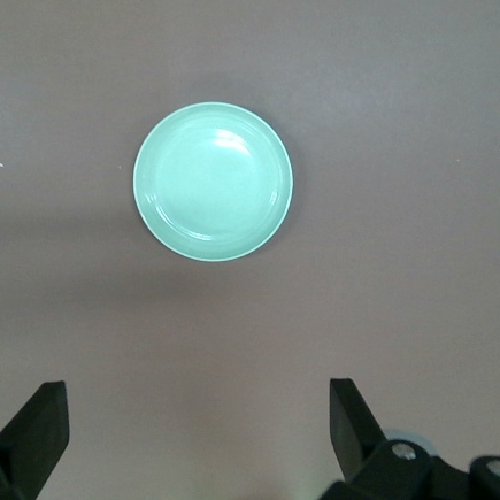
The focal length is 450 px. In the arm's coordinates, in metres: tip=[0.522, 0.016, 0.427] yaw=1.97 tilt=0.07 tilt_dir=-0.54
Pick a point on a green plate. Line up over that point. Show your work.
Green plate: at (214, 169)
Spot straight below the gripper: (235, 220)
Error right in the image ~ -0.027 m
Error up in the image ~ 0.066 m
Image right, in the arm's axes = (cos(yaw), sin(yaw)) = (cos(1.97), sin(1.97)) = (-0.389, 0.921)
Image up, in the arm's axes = (-sin(yaw), cos(yaw)) = (-0.921, -0.389)
Move = error right * image right + error up * image up = -0.027 * (-0.389, 0.921) + 0.066 * (-0.921, -0.389) = (-0.050, -0.051) m
Goal = tip + move = (0.522, 0.016) + (-0.050, -0.051) = (0.472, -0.035) m
Length of the move = sqrt((-0.050)**2 + (-0.051)**2) = 0.071 m
Lined up already (within 0.02 m)? 0.071 >= 0.02, so no
